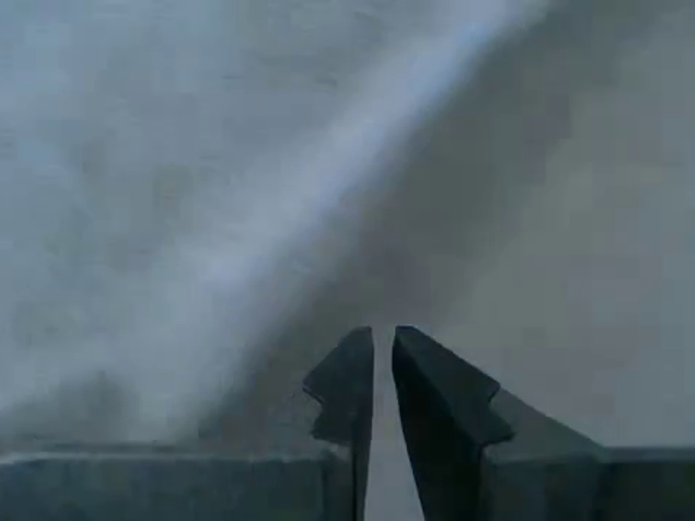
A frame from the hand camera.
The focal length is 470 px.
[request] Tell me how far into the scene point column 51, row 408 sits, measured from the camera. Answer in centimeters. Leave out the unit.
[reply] 13.4
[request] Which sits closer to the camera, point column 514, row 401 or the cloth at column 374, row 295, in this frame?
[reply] point column 514, row 401
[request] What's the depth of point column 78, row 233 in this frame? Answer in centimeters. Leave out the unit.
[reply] 13.9
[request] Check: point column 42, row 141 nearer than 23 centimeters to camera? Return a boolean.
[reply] true
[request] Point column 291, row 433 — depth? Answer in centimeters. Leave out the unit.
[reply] 6.0
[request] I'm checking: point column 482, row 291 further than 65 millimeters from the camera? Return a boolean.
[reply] true
